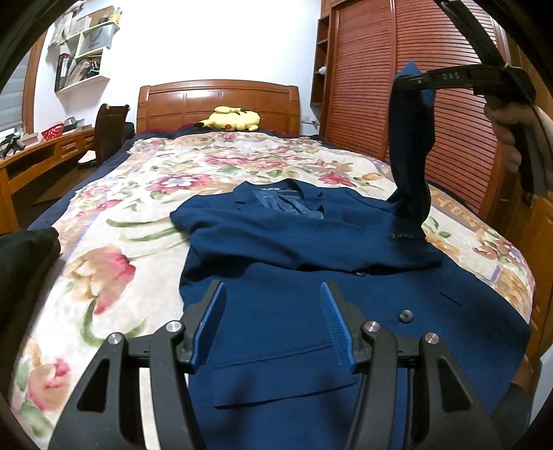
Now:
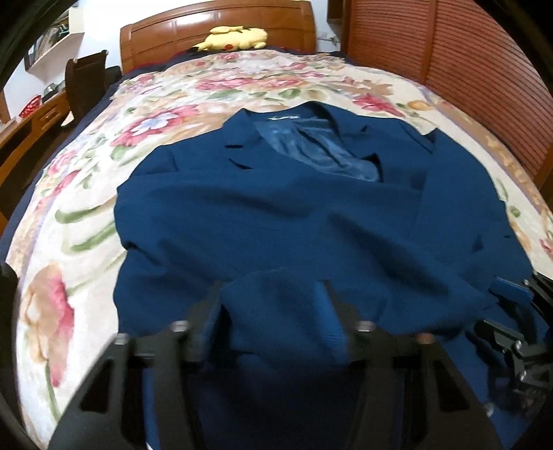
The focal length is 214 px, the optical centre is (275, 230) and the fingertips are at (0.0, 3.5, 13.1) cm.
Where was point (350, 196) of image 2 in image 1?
[304, 223]
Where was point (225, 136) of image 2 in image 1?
[235, 196]
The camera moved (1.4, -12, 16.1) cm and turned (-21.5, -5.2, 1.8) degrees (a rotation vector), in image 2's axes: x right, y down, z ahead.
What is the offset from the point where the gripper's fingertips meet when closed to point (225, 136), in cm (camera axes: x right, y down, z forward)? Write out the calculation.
Same point in image 1: (235, 196)
Lens distortion: too large to triangulate
Estimated depth ~ 26.9 cm
Right of the camera ~ -6.9 cm
Down from the camera ~ -13.0 cm
Offset = (right, down, depth) - fingertips = (-6.9, -13.0, 26.9) - (0.0, 3.5, 13.1) = (-6.9, -16.5, 13.8) cm
Would the fingertips close on that exact spot? no
